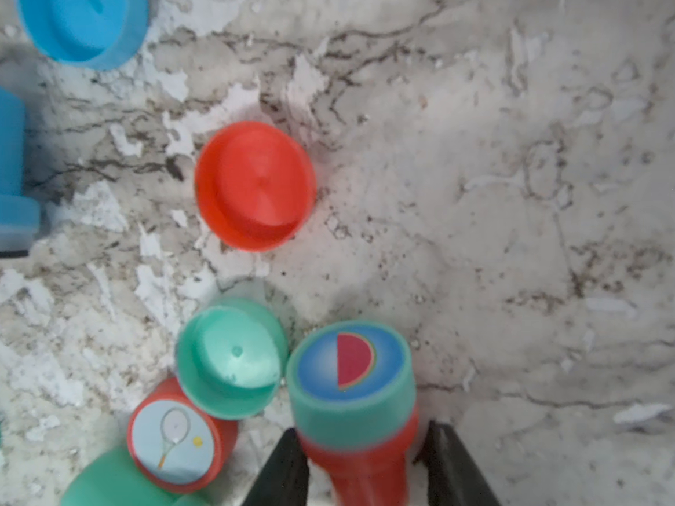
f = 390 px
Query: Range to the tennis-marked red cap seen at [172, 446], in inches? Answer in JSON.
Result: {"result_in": 4.1}
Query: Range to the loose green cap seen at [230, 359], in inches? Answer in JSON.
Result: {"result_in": 3.9}
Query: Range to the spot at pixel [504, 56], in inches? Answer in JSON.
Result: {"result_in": 3.1}
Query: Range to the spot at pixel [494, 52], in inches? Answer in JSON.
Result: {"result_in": 3.1}
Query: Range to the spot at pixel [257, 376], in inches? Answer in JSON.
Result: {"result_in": 4.0}
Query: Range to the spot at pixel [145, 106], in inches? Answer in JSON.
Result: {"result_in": 3.7}
